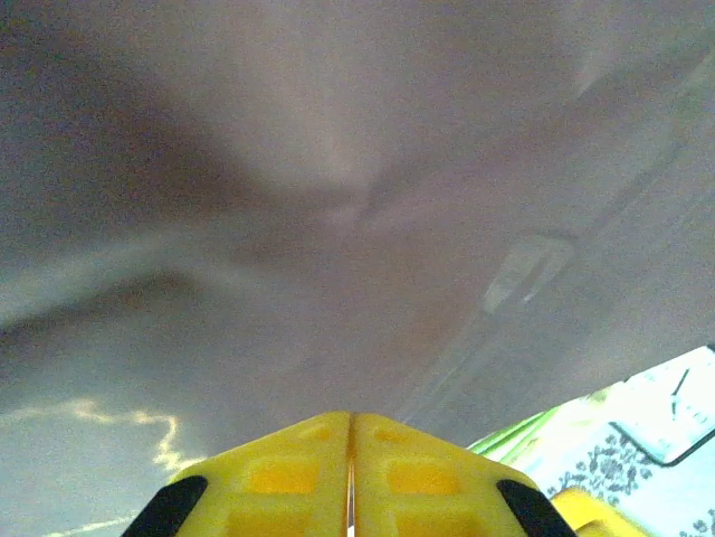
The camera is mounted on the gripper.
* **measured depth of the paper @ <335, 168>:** 9.1 cm.
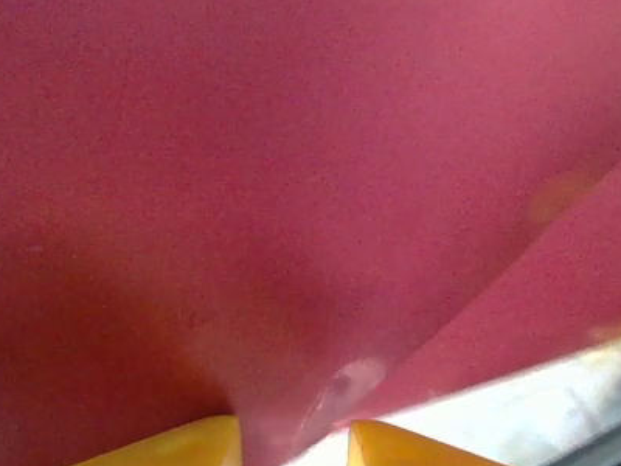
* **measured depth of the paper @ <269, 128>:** 9.3 cm.
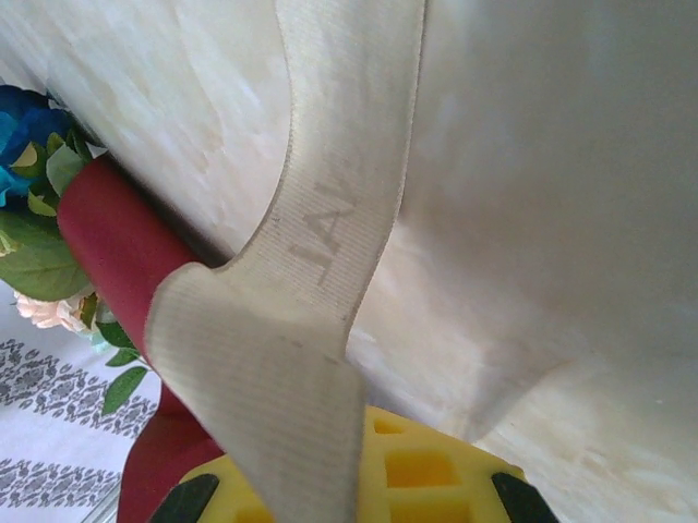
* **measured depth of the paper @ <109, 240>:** 21.2 cm.
